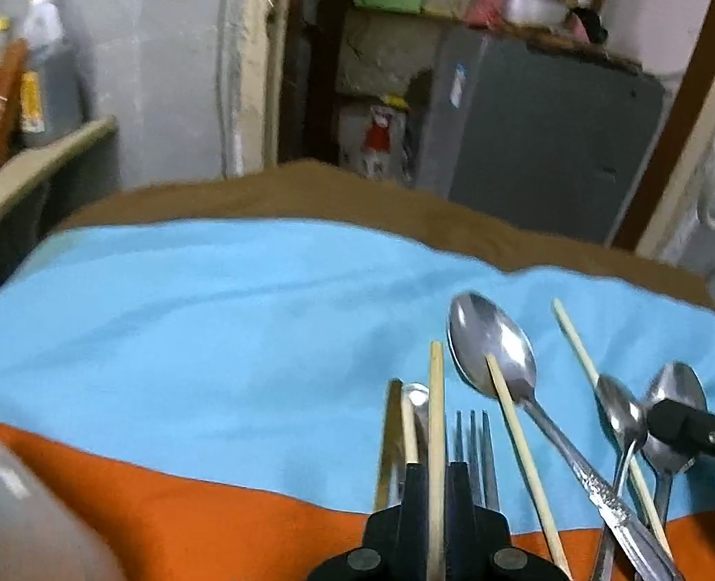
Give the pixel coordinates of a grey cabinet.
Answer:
[537, 132]

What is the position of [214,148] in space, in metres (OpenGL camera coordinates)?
(-0.223, 0.222, -0.597)

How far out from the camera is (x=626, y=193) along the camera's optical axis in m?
0.965

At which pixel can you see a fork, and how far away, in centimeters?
[475,441], 16.3 centimeters

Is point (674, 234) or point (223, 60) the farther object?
point (674, 234)

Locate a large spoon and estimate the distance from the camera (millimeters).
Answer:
[493,345], 182 millimeters

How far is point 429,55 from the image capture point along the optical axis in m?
1.588

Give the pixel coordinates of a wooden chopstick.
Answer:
(437, 400)

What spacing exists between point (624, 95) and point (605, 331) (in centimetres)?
93.3

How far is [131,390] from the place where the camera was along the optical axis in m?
0.164

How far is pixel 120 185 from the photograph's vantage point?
24.81 inches

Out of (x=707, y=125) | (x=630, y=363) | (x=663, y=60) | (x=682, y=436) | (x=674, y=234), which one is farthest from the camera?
(x=663, y=60)

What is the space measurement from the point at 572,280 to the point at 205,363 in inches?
7.97

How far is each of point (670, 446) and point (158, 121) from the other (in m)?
0.706

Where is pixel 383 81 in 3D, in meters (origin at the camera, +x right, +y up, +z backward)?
(0.075, 0.906, -1.666)

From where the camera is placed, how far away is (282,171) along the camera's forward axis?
1.029 ft

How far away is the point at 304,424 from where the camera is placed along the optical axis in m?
0.164

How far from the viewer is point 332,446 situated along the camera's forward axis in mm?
159

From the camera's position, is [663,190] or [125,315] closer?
[125,315]

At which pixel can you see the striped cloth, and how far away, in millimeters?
[222, 331], 188 millimeters

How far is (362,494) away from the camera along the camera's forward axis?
0.477ft

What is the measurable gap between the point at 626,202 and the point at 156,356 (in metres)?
1.182
